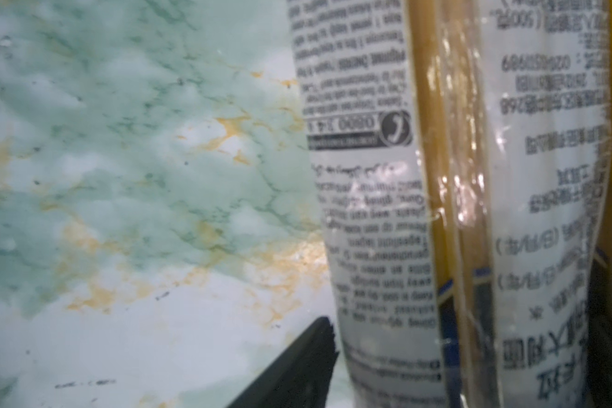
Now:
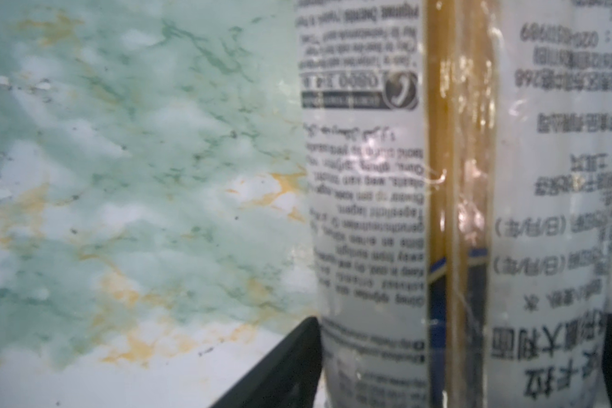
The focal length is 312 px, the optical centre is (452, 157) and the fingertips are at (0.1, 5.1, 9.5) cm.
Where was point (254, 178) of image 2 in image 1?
[200, 123]
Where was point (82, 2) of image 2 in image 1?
out of view
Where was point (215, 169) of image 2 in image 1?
[164, 116]
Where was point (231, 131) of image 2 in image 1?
[177, 79]
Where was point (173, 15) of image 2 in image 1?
out of view
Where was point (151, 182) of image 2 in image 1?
[106, 132]
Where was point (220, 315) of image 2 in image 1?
[174, 259]
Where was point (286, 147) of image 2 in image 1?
[230, 92]
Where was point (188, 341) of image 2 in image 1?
[146, 286]
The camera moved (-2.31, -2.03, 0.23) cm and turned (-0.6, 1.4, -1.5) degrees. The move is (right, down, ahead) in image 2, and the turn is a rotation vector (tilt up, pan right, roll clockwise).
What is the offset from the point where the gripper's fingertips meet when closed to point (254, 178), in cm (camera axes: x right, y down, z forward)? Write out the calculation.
Match in image 1: (200, 123)
Lens distortion: small
Without the rotation = (200, 123) rotated by (0.6, -1.4, 1.5) degrees = (188, 112)
Disparity in x = 188 - 254 = -66 px
Pixels from centre = 188 - 452 = -264 px
Depth = (focal length · move right - pixels from centre · move ahead) / disparity = (312 · (-2.31) - (-264) · 0.23) / (-66) = (-720.72 - (-60.72)) / (-66) = -660 / (-66) = 10.0 cm
Right of the camera = (x - centre x) · depth / focal length = (254 - 452) · 10.0 / 312 = -6.3 cm
Down from the camera = (y - centre y) · depth / focal length = (178 - 157) · 10.0 / 312 = 0.7 cm
Offset = (right, down, depth) - fingertips = (-6.3, 0.7, 10.0) - (0.1, 5.1, 9.5) = (-6.4, -4.4, 0.5) cm
Between the fingers? no
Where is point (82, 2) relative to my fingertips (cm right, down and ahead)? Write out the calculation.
Match in image 1: out of view, so can't triangulate
Depth by eye ≈ 9.8 cm
Right of the camera ≈ -11.7 cm
Down from the camera ≈ -4.5 cm
Offset = (right, down, depth) - fingertips = (-11.7, -4.5, 9.8) - (0.1, 5.1, 9.5) = (-11.8, -9.6, 0.3) cm
Between the fingers? no
